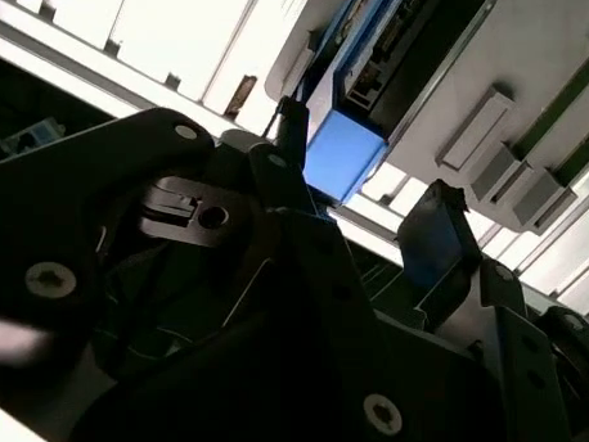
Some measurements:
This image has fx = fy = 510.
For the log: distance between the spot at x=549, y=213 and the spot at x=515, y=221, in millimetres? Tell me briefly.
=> The 3D distance between the spot at x=549, y=213 and the spot at x=515, y=221 comes to 28 mm.
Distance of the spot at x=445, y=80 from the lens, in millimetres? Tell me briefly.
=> From where the picture was taken, the spot at x=445, y=80 is about 292 mm away.
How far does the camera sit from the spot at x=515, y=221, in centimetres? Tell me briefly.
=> The spot at x=515, y=221 is at a depth of 33.9 cm.
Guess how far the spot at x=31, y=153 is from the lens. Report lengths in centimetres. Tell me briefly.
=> Seen from the camera, the spot at x=31, y=153 lies at a depth of 8.4 cm.
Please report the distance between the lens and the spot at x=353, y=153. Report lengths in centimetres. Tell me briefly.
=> The spot at x=353, y=153 sits 15.9 cm from the camera.
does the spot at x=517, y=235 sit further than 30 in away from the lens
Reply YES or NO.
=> NO.
